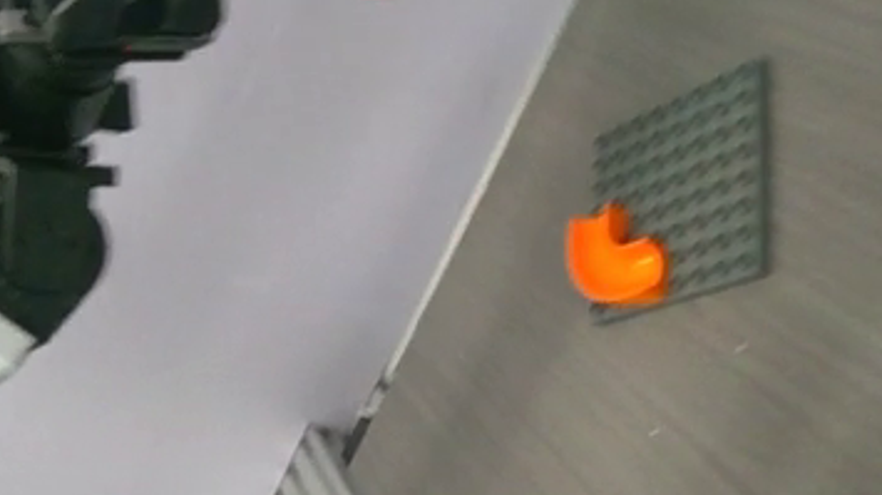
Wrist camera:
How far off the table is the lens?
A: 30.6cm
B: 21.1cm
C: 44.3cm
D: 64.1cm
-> C
